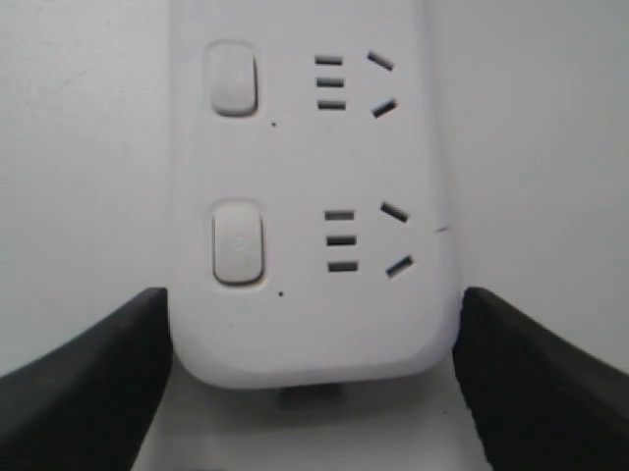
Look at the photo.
Estimate the distance from the camera to the switch at (239, 260).
Options: 17.2 inches | 8.7 inches | 4.4 inches
4.4 inches
how far left or right do the fingers have to go to be in line with the switch at (239, 260)
0.7 inches to the left
Operator question: how far should I jog the arm left/right and up/down to center on the power strip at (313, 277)?
0.1 inches to the left / 0.7 inches up
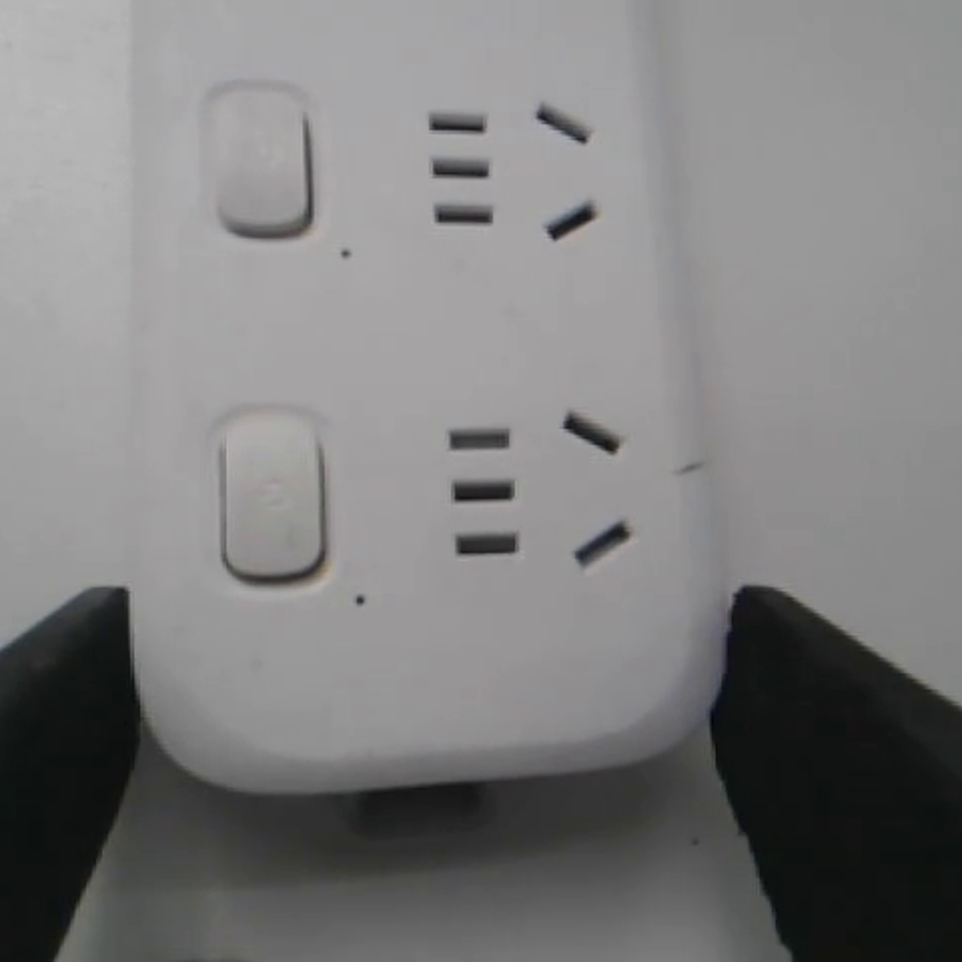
Estimate the distance from the camera to the switch at (271, 459).
Options: 4.5 inches | 14.4 inches | 25.9 inches | 8.0 inches
4.5 inches
how far left or right do the fingers have to go to be in line with the switch at (271, 459)
0.8 inches to the left
